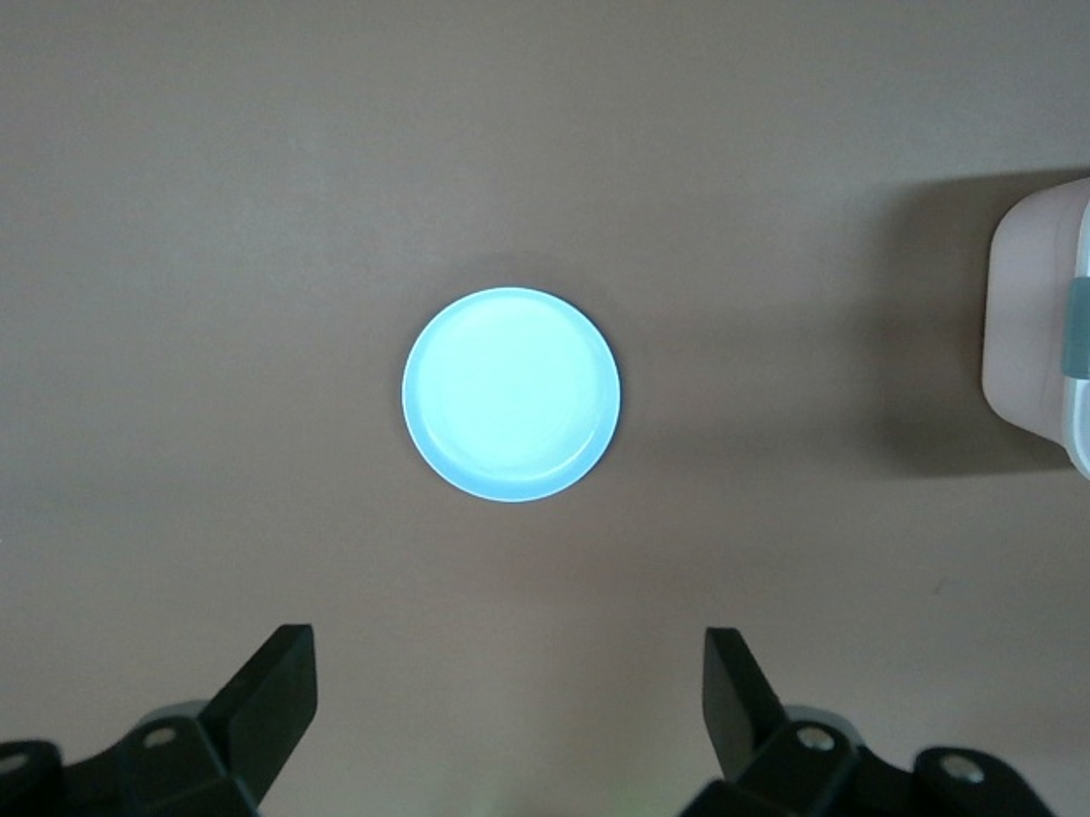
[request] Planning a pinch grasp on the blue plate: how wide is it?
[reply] From the image, the width of the blue plate is estimated at 18.7 centimeters.
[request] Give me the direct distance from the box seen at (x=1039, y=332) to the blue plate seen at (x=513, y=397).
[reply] As the crow flies, the box to the blue plate is 40.4 centimeters.
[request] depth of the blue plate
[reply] The distance from the camera to the blue plate is 57.9 centimeters.
